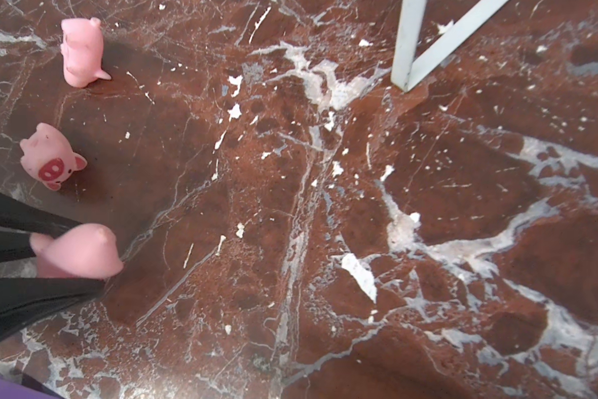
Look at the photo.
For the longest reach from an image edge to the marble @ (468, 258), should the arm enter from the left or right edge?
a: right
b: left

b

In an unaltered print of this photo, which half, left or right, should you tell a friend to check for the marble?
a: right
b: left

a

